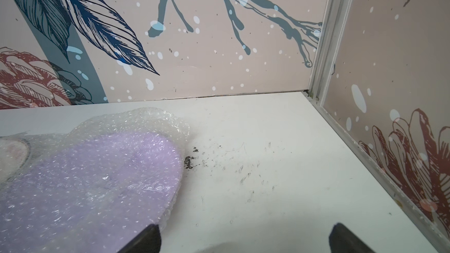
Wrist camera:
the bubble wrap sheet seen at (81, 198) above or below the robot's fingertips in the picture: above
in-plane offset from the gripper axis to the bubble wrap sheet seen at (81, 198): left: 187 millimeters and down: 60 millimeters
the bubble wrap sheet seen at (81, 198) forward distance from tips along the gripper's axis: 81 millimeters
